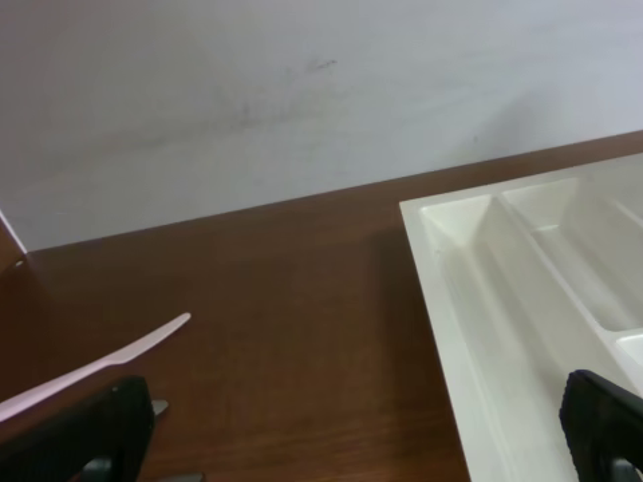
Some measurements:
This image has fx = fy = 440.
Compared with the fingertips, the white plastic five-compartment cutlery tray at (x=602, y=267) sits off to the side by 0.20 metres right.
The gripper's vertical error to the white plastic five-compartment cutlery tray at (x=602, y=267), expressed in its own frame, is 0.11 metres down.
